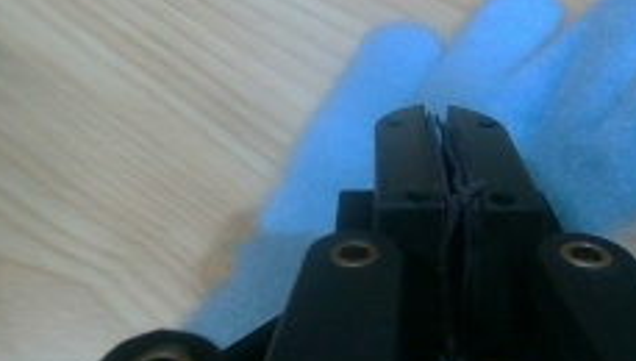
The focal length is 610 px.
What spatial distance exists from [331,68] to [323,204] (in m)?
0.043

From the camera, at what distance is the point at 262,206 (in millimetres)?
133

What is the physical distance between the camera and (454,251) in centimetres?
8.0

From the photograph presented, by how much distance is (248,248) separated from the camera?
125 mm

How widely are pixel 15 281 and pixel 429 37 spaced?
108mm

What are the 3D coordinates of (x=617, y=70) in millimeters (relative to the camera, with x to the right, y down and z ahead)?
(63, -23, 119)

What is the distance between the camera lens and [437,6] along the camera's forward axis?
0.506 feet

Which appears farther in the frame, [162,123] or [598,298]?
[162,123]

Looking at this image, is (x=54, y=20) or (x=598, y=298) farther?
(x=54, y=20)

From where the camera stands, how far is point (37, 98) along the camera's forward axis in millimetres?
156

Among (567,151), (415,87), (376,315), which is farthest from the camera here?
(415,87)

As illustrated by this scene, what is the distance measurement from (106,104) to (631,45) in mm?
124

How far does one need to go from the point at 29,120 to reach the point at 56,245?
3.5 centimetres

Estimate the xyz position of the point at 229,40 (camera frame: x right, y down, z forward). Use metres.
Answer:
(-0.023, -0.036, 0.157)

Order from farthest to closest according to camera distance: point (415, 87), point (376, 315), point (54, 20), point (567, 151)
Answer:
1. point (54, 20)
2. point (415, 87)
3. point (567, 151)
4. point (376, 315)

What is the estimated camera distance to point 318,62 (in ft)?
0.495

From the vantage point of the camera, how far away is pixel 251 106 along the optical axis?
14.8 centimetres

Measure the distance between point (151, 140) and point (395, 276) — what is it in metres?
0.095

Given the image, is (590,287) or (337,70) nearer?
(590,287)

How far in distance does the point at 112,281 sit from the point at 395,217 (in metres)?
0.080

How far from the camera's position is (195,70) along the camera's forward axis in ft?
0.505

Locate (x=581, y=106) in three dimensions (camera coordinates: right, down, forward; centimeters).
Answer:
(5.3, -1.5, 11.6)

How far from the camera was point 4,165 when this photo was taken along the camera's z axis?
149mm
